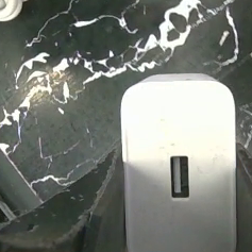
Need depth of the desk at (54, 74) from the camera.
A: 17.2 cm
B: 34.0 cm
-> B
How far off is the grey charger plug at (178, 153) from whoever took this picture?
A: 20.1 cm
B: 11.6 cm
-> B
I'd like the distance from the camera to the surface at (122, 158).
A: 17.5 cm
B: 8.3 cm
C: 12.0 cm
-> C
